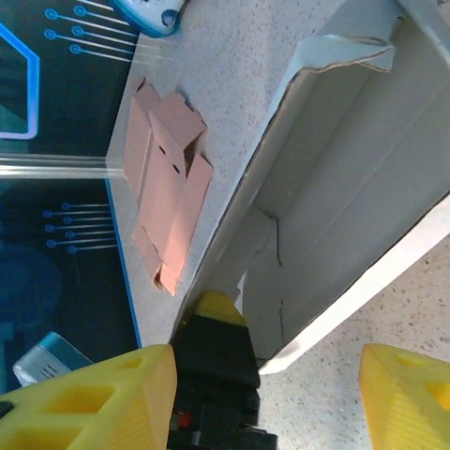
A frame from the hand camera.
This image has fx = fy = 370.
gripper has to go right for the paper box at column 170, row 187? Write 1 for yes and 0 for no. 0
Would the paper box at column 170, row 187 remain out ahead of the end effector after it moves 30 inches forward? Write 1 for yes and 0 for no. 0
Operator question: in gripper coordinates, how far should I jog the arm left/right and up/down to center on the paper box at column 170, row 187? 5.0 inches left; 3.7 inches down
